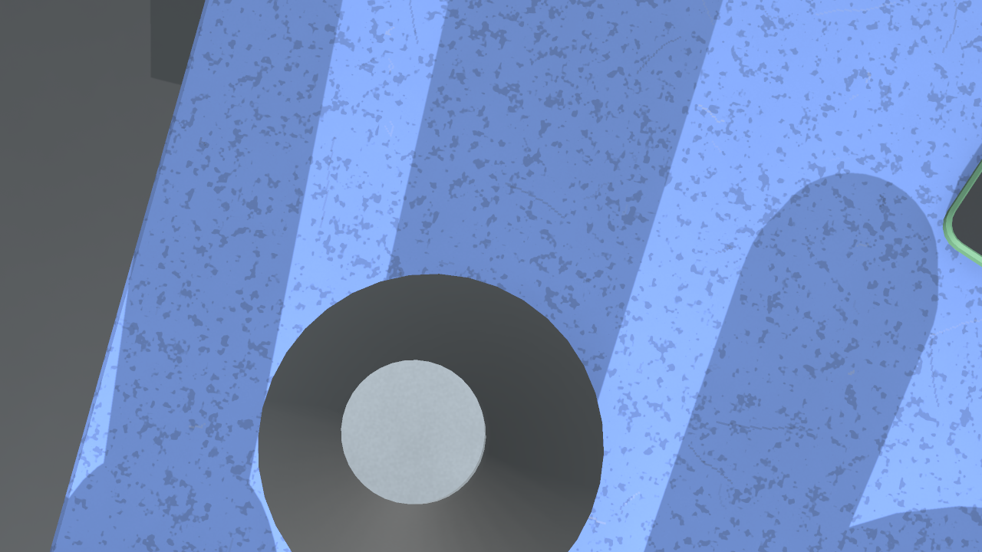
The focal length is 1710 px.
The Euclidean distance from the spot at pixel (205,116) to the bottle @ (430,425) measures 35.6 centimeters.
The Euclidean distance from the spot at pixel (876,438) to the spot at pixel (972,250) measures 8.2 centimeters.
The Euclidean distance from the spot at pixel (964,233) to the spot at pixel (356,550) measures 34.8 centimeters.
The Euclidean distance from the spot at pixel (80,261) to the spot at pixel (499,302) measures 102.6 centimeters.
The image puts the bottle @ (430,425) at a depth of 35.7 centimeters.
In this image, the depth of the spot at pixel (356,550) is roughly 40.6 centimeters.
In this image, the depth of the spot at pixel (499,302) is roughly 43.1 centimeters.
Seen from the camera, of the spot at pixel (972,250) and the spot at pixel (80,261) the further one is the spot at pixel (80,261).
